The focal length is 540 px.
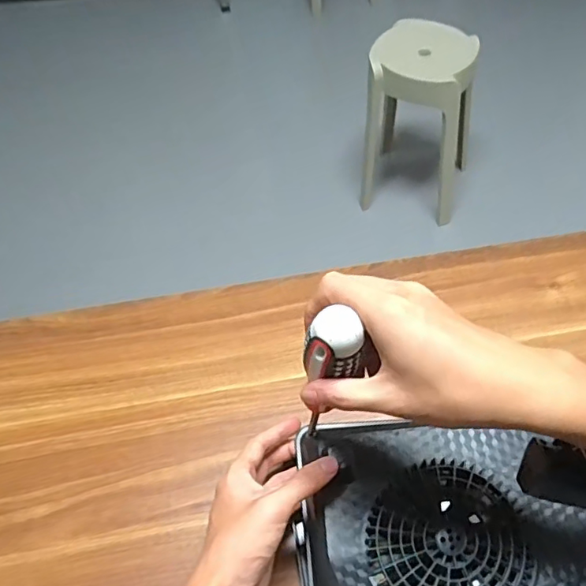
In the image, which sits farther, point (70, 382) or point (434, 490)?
point (70, 382)

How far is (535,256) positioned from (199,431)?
419 mm

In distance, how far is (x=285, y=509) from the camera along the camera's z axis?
36.0cm

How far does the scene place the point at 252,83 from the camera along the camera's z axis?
263.8cm

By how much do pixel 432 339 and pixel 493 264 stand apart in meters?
0.36

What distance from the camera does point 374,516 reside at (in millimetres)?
393

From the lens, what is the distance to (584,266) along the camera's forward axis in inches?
23.17

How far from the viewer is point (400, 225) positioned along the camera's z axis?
1.94m

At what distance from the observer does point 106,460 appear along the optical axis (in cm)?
51.9

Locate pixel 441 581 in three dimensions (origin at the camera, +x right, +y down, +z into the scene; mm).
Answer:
(106, 207, 357)

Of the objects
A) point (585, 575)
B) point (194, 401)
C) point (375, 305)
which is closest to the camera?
point (375, 305)

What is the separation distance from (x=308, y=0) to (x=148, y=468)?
8.040 ft

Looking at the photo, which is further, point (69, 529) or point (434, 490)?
point (69, 529)

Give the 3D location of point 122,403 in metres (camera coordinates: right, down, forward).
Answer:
(-0.167, 0.112, 0.554)

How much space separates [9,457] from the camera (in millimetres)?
529

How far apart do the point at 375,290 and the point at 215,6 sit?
266.0cm

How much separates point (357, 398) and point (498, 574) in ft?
0.61

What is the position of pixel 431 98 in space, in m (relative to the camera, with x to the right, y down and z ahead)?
(0.359, -0.489, 1.387)

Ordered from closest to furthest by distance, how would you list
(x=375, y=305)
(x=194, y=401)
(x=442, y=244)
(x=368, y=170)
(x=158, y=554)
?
(x=375, y=305) < (x=158, y=554) < (x=194, y=401) < (x=368, y=170) < (x=442, y=244)

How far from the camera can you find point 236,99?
2.68 m

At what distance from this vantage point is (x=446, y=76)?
1.34m

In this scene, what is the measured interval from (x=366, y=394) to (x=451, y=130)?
126.3 cm

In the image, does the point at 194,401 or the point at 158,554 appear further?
the point at 194,401
